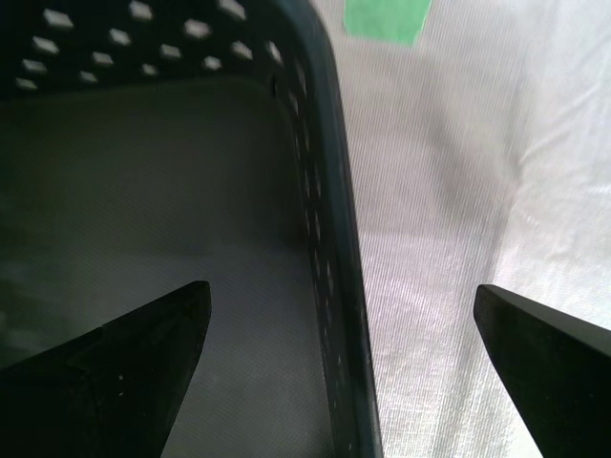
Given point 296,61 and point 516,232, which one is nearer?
point 296,61

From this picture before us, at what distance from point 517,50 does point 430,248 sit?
7.6 cm

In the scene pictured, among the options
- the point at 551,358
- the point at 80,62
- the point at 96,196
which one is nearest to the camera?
the point at 551,358

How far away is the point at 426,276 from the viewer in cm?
13.5

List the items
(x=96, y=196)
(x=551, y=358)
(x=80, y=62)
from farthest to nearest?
(x=96, y=196) → (x=80, y=62) → (x=551, y=358)

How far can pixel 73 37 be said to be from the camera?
0.09 meters

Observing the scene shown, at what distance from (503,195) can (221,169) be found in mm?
101

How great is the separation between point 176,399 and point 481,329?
0.268ft

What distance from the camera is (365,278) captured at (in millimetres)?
133

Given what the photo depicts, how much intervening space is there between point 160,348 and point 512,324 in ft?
0.26

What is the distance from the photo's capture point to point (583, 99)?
0.13 meters

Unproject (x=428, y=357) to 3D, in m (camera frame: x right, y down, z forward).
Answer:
(0.043, 0.047, 0.138)

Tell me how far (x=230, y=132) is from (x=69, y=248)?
0.07m

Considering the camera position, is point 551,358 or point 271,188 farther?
point 271,188

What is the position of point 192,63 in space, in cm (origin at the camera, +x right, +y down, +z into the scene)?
(-3.7, -5.2, 11.3)

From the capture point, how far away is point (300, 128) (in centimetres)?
10.7

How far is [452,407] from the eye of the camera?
0.14 meters

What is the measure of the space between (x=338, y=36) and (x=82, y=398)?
0.12m

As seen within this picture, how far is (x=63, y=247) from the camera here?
0.414 ft

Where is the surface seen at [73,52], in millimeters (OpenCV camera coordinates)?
(-64, -48, 99)

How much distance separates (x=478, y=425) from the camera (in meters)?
0.14

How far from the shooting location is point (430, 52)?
127 millimetres

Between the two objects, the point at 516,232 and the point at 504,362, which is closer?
the point at 504,362
